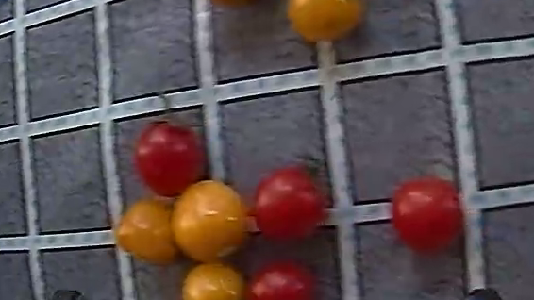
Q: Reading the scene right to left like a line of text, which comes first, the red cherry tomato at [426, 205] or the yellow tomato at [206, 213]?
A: the red cherry tomato
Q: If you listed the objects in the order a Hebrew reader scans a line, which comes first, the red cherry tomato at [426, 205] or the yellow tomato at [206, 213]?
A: the red cherry tomato
